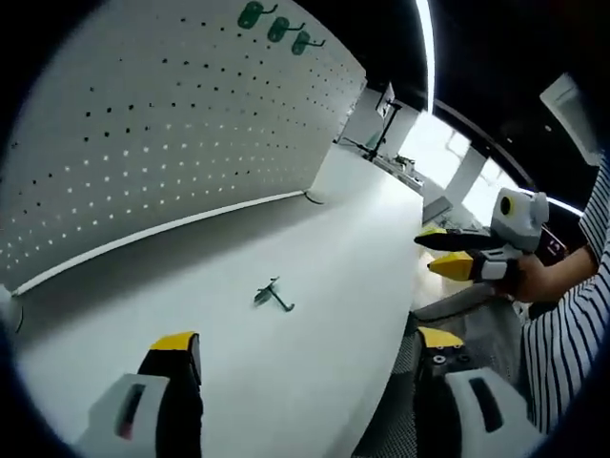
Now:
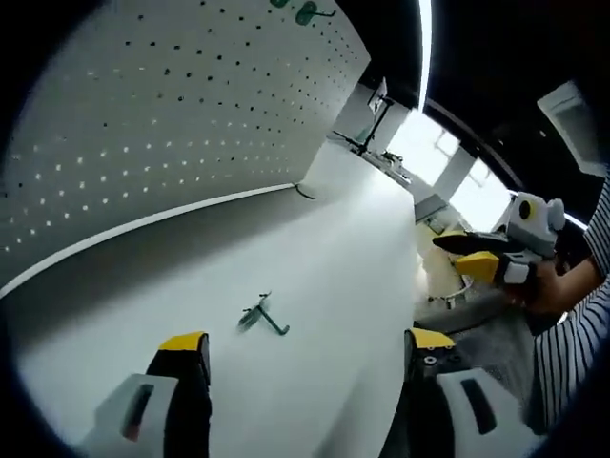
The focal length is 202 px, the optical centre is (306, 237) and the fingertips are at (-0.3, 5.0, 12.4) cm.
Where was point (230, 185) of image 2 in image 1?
[238, 195]
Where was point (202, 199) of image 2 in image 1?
[211, 209]
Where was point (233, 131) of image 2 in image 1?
[240, 147]
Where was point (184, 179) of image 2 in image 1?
[194, 192]
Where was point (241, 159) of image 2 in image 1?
[248, 171]
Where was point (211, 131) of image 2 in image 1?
[216, 149]
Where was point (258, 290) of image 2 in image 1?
[268, 275]
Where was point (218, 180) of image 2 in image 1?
[226, 192]
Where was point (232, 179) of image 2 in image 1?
[239, 190]
